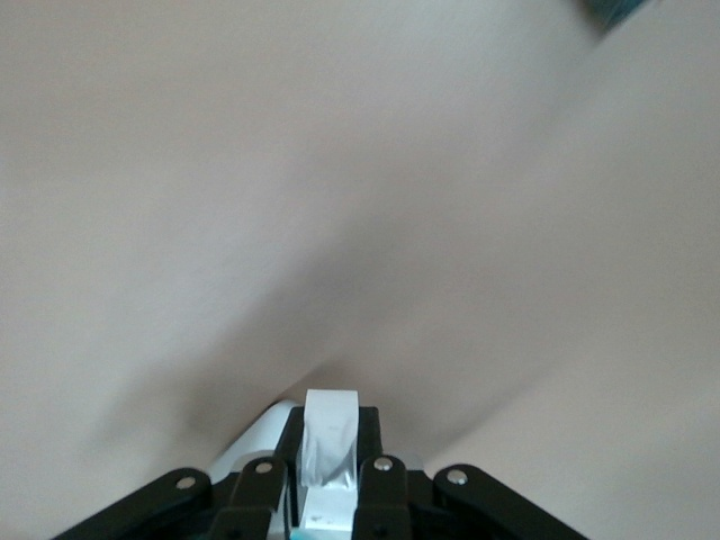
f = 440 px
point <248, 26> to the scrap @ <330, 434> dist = 29 centimetres
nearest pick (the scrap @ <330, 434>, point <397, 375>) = the scrap @ <330, 434>
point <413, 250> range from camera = 36 centimetres
